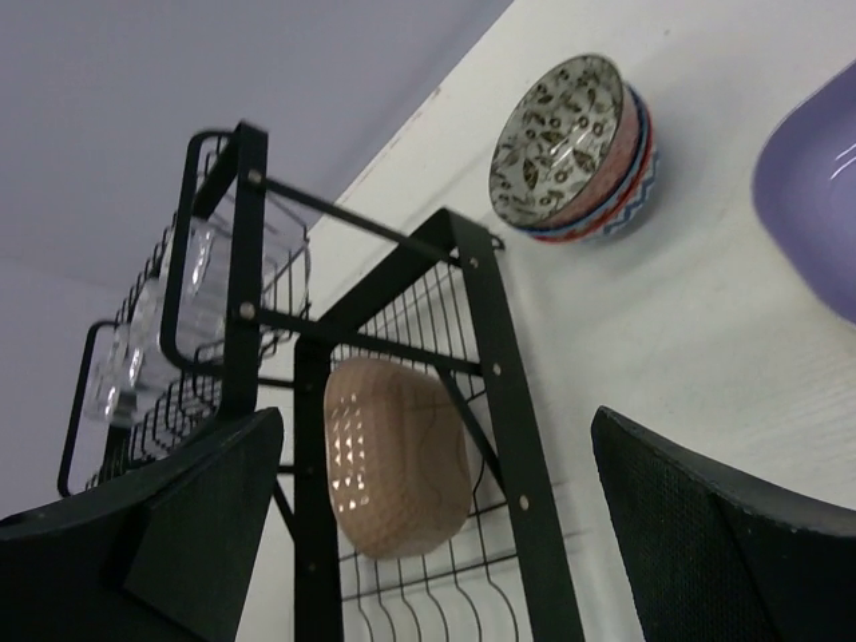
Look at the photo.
Input: Lateral offset, tool tip to the purple plate @ (816,187)?
Output: 20.2 cm right.
Input: What's the along-axis gap between the gripper tips and the purple plate @ (816,187)?
Output: ~15.3 cm.
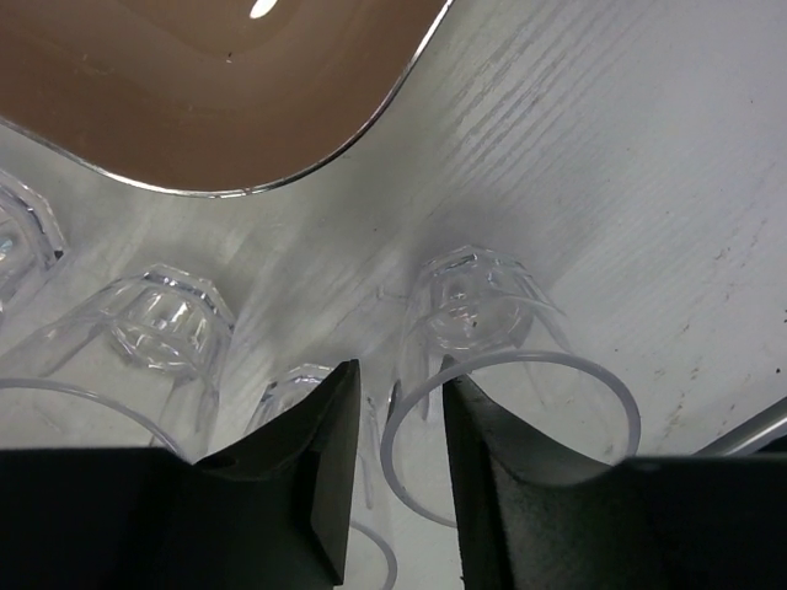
Input: Lateral offset, tool tip to the tan plate @ (221,85)?
Output: 4.9 cm left.
Input: What's the along-axis gap between the gripper tips and the tan plate @ (221,85)?
Output: ~5.0 cm.
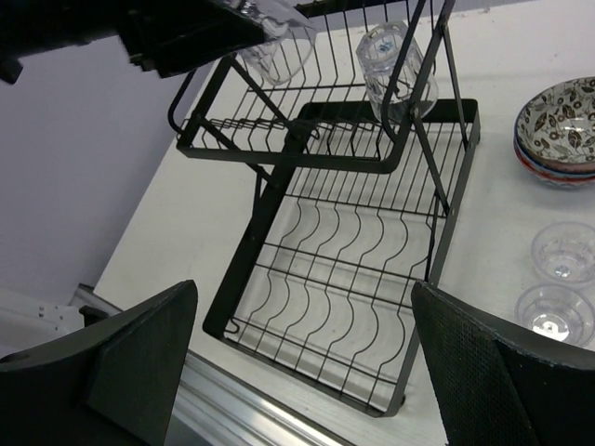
Input: Lateral offset, tool tip to the bowls @ (564,120)?
Output: 30.0 cm right.
Input: What's the along-axis gap between the gripper tips and the bowls @ (564,120)?
Output: ~28.1 cm.
